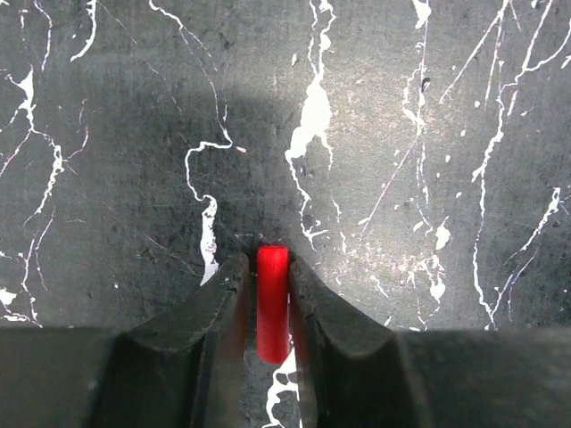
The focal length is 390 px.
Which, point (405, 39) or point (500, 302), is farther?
point (500, 302)

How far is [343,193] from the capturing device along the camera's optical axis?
147mm

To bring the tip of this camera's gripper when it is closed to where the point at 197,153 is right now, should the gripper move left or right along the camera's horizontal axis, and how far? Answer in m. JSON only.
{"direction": "left", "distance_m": 0.025}

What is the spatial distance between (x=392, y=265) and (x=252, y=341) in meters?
0.06

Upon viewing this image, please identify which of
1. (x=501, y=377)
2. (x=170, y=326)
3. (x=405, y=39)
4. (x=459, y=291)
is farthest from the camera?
(x=459, y=291)

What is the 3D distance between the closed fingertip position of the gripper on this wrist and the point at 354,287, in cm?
3.7

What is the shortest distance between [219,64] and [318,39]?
3.6 cm

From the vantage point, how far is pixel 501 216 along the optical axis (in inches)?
5.98

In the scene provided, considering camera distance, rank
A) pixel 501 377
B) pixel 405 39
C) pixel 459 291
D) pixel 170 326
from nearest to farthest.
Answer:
pixel 501 377
pixel 170 326
pixel 405 39
pixel 459 291

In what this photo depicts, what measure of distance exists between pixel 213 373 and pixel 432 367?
6.5 cm

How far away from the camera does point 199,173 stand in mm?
142

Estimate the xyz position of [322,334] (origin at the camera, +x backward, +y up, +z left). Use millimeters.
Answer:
(-79, -25, -8)

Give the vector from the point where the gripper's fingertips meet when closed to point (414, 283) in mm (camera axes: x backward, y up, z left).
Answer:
(-7, -9, -59)

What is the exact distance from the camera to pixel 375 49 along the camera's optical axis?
0.14 m

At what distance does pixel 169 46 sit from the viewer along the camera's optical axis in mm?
132

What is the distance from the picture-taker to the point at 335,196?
14.7 centimetres

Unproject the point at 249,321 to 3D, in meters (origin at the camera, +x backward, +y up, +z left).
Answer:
(-0.156, -0.044, 0.015)

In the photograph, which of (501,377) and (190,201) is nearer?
(501,377)

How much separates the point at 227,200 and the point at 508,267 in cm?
11.5

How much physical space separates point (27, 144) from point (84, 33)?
4.5 cm

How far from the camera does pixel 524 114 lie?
144mm

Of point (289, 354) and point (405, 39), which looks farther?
point (289, 354)

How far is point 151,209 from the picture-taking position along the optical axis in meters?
0.14

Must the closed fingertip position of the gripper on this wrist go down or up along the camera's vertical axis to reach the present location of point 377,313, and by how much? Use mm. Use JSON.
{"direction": "down", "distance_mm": 21}

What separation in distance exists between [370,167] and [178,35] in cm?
8.3

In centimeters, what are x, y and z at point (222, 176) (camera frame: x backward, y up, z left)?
(-14.3, 1.4, 2.3)

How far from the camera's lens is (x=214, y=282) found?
109 millimetres
